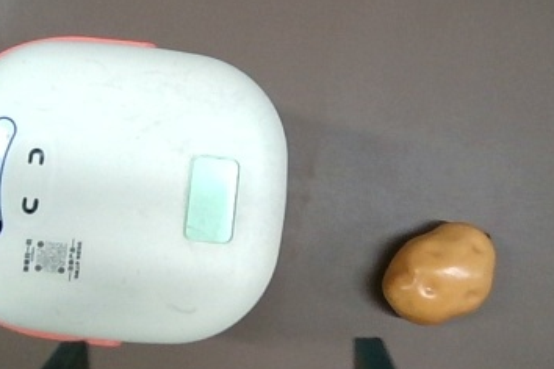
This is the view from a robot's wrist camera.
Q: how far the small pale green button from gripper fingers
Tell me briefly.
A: Around 166mm to the small pale green button.
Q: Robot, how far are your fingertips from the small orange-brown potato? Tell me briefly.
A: approx 327mm
